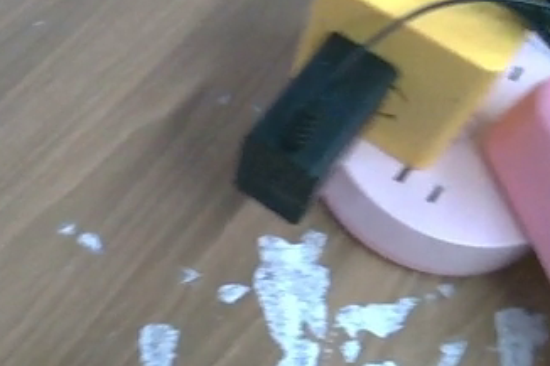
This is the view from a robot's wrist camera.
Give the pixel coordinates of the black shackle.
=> I can't answer that: there isn't a black shackle in the photo.
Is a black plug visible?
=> yes
